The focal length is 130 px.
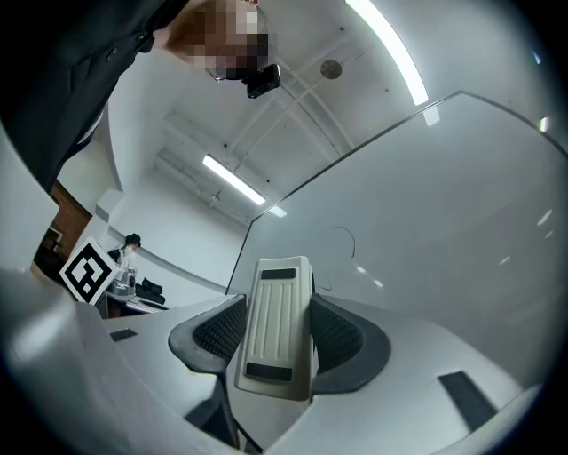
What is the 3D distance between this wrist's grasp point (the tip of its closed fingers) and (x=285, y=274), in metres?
0.016

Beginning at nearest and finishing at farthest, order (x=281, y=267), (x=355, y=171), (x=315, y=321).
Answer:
(x=315, y=321) < (x=281, y=267) < (x=355, y=171)

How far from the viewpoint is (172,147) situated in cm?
216.4

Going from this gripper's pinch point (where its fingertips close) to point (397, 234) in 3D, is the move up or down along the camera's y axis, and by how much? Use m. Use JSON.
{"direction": "up", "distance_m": 0.040}

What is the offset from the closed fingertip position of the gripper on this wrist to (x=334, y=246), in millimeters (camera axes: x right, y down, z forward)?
(126, -6, 198)

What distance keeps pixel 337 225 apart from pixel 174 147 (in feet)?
11.668

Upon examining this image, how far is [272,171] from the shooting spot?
2.594 meters

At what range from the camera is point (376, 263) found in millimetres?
207

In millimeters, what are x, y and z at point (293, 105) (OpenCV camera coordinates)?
(134, -1716, 1511)

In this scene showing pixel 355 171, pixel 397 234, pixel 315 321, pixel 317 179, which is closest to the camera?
pixel 315 321

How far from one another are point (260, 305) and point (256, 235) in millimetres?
657

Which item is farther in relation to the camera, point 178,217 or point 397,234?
point 178,217

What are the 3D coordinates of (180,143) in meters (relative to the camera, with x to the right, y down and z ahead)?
(-2.132, -1.723, 2.102)

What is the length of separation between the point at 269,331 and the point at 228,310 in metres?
0.036

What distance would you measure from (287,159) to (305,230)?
91.29 inches

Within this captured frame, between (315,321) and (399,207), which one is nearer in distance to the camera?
(315,321)

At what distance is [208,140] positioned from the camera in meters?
2.176

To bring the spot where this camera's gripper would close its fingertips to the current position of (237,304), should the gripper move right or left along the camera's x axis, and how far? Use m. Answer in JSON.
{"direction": "left", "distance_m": 0.025}

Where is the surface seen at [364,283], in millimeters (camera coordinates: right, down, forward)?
(143, 99, 207)

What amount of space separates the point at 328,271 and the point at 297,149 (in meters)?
2.402

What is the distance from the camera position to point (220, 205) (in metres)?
3.203

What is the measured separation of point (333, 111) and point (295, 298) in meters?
2.486

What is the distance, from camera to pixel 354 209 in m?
0.313

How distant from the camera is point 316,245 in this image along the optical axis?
352mm

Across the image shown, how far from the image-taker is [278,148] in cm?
221.8

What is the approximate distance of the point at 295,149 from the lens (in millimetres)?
2185
